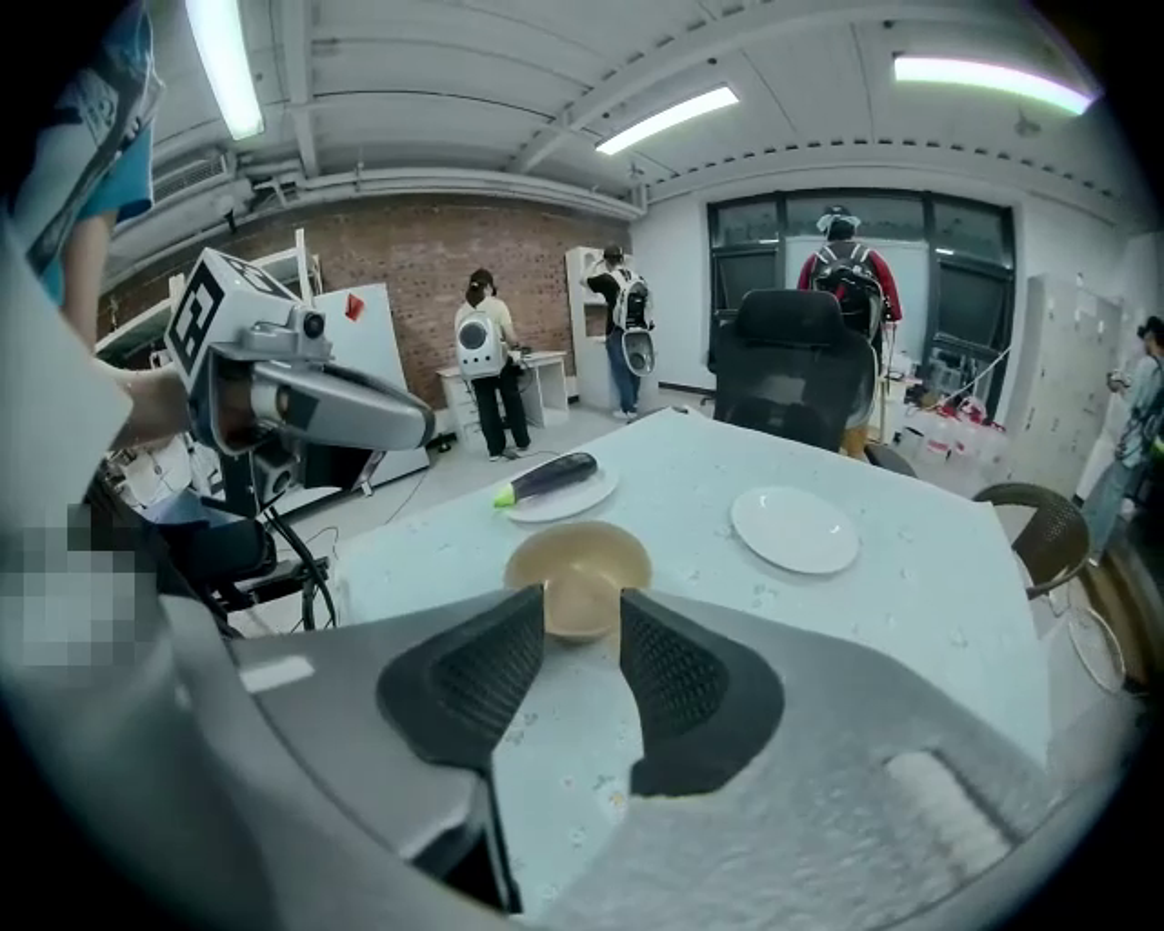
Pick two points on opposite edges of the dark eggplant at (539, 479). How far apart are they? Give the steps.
Actual size: about 14.4 cm
Edge pixels: (498, 493), (595, 461)
Size in the image = sqrt((595 - 498)^2 + (493 - 461)^2) = 102 px
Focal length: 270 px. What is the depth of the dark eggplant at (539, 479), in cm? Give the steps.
Distance = focal length * actual size / size in the image = 270 * 14.4 / 102 = 38.1 cm
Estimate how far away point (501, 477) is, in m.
2.026
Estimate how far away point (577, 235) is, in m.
2.926
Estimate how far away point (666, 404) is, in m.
3.305
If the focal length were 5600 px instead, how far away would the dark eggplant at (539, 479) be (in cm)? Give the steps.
Distance = focal length * actual size / size in the image = 5600 * 14.4 / 102 = 790.6 cm
